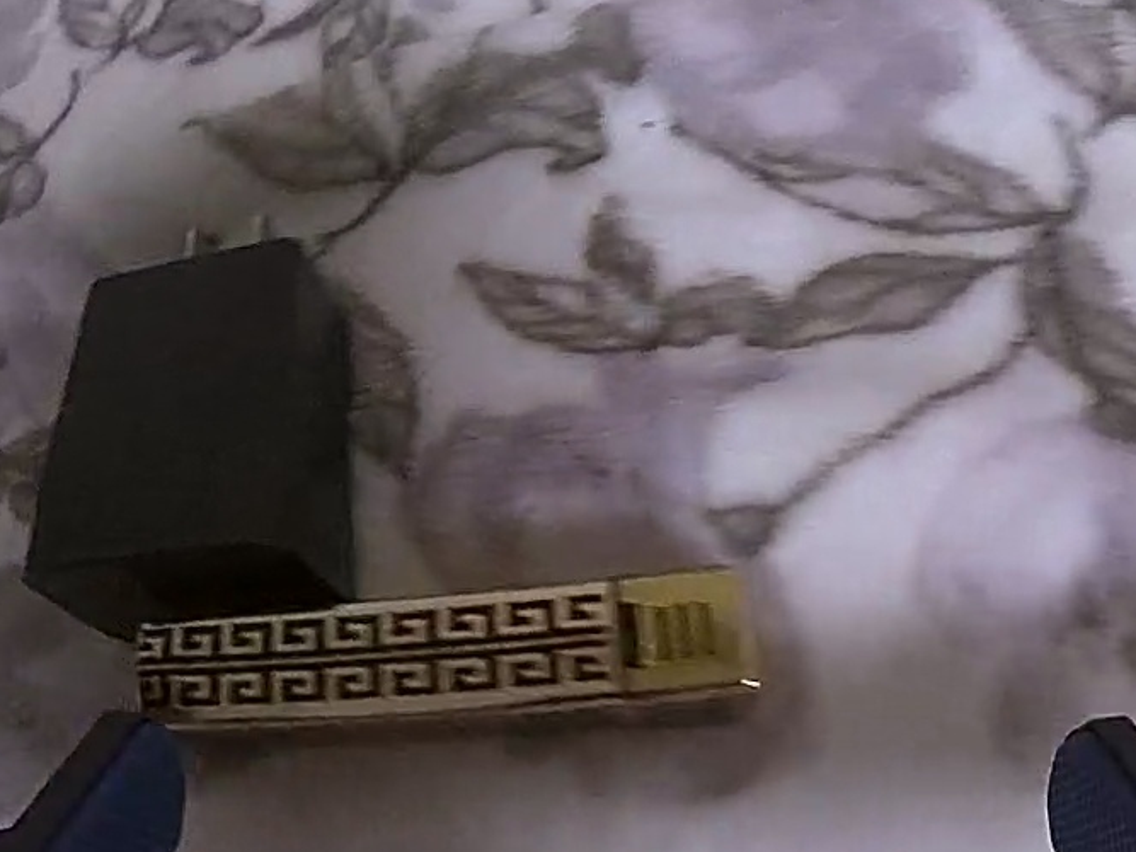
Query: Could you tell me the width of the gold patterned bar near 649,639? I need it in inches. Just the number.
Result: 0.6
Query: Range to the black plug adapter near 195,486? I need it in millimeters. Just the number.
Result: 123
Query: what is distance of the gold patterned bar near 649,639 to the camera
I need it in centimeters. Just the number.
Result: 11.8
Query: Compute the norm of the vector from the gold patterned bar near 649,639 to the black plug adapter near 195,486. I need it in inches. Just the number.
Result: 2.3
